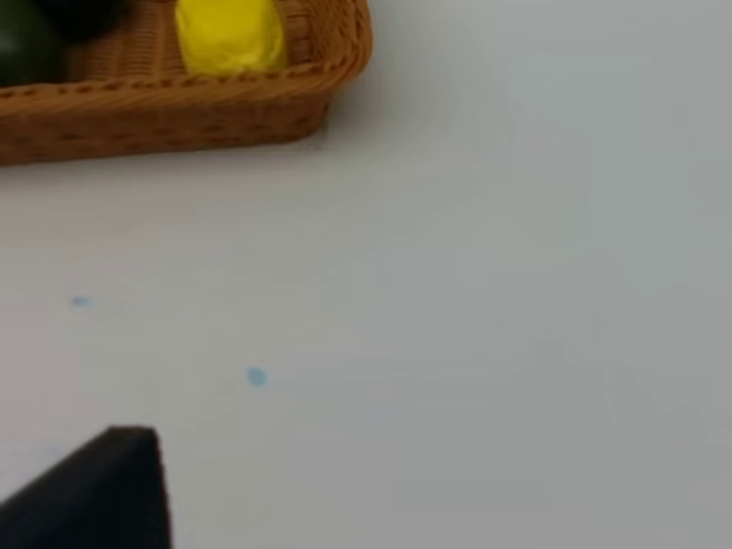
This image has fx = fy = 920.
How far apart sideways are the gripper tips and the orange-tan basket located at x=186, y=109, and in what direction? Left 165 mm
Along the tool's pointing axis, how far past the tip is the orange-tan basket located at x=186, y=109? 385 mm
